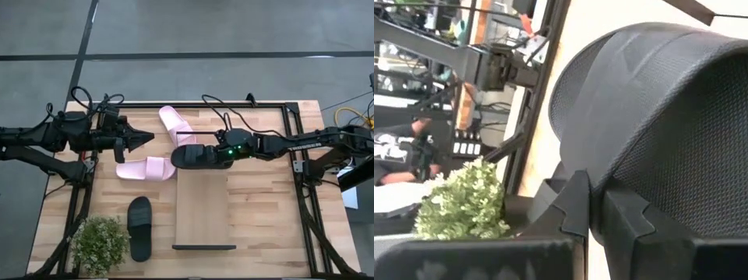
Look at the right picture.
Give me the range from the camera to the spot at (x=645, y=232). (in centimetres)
About 6 centimetres from the camera.
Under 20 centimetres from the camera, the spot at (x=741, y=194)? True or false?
true
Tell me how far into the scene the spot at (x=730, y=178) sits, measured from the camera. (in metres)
0.11 metres or so.
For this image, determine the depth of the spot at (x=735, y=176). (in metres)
Roughly 0.11 metres.
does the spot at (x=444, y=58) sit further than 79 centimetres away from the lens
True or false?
false
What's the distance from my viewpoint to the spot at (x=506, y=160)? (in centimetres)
That's 68 centimetres.
